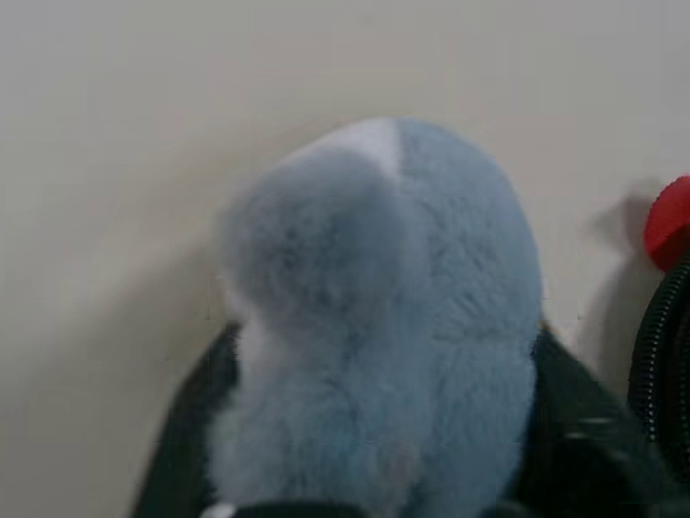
Question: Determine whether the spot at 383,306 is located at a distance greater than 4in from the camera. True or false?
Answer: false

Question: Determine whether the spot at 179,413 is located at a distance greater than 1in from the camera. True or false?
Answer: true

Question: Determine whether the grey-blue plush @ 376,337 is located at a distance greater than 1in from the camera. True or false?
Answer: true

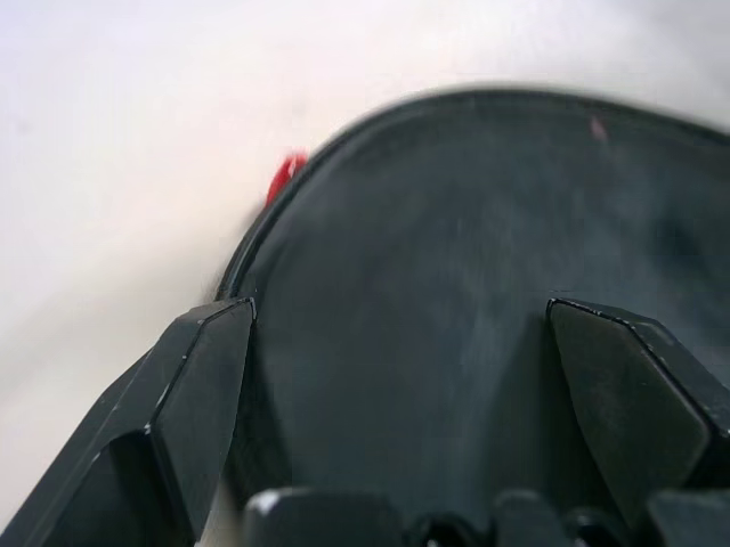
Question: Determine whether the spot at 346,381 is located at a distance greater than 4.9in from the camera. True or false?
Answer: false

Question: Determine whether the black fabric @ 456,227 is located at a distance greater than 3in from the camera. True or false?
Answer: true

Question: Determine whether the spot at 540,364 is located at a distance greater than 7.2in from the camera. True or false?
Answer: false

